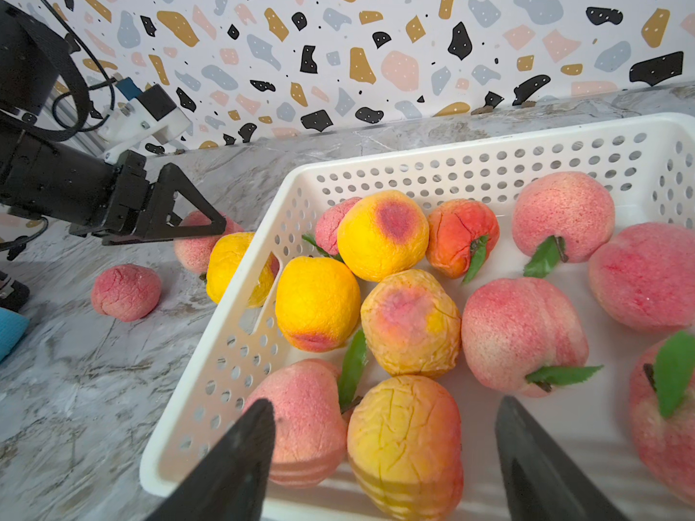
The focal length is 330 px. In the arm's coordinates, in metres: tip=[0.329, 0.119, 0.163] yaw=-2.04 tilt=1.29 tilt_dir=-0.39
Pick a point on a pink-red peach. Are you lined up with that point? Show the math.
Pink-red peach: at (522, 333)
Spot straight below the gripper: (439, 491)
Gap right in the image ≈ 0.056 m
Gap up in the image ≈ 0.061 m
Image right, in the arm's axes = (cos(yaw), sin(yaw)) = (cos(-2.04), sin(-2.04)) = (-0.452, -0.892)
Image up, in the arm's axes = (-sin(yaw), cos(yaw)) = (0.892, -0.452)
Move = gap right × image right + gap up × image up = 0.056 × (-0.452, -0.892) + 0.061 × (0.892, -0.452) = (0.029, -0.078) m
Target = tip + move = (0.329, 0.119) + (0.029, -0.078) = (0.358, 0.041) m
Distance to move = √(0.029² + (-0.078)²) = 0.083 m
Lined up (within 0.02 m)? 0.083 ≥ 0.02, so no
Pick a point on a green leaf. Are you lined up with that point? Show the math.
Green leaf: at (680, 353)
Spot straight below the gripper: (439, 491)
Gap right in the image ≈ 0.116 m
Gap up in the image ≈ 0.036 m
Image right, in the arm's axes = (cos(yaw), sin(yaw)) = (cos(-2.04), sin(-2.04)) = (-0.452, -0.892)
Image up, in the arm's axes = (-sin(yaw), cos(yaw)) = (0.892, -0.452)
Move = gap right × image right + gap up × image up = 0.116 × (-0.452, -0.892) + 0.036 × (0.892, -0.452) = (-0.020, -0.120) m
Target = tip + move = (0.329, 0.119) + (-0.020, -0.120) = (0.309, -0.001) m
Distance to move = √((-0.020)² + (-0.120)²) = 0.122 m
Lined up (within 0.02 m)? 0.122 ≥ 0.02, so no
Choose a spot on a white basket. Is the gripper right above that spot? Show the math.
White basket: at (670, 174)
Spot straight below the gripper: (439, 491)
Gap right in the image ≈ 0.198 m
Gap up in the image ≈ 0.178 m
Image right, in the arm's axes = (cos(yaw), sin(yaw)) = (cos(-2.04), sin(-2.04)) = (-0.452, -0.892)
Image up, in the arm's axes = (-sin(yaw), cos(yaw)) = (0.892, -0.452)
Move = gap right × image right + gap up × image up = 0.198 × (-0.452, -0.892) + 0.178 × (0.892, -0.452) = (0.069, -0.257) m
Target = tip + move = (0.329, 0.119) + (0.069, -0.257) = (0.398, -0.138) m
Distance to move = √(0.069² + (-0.257)²) = 0.266 m
Lined up (within 0.02 m)? 0.266 ≥ 0.02, so no
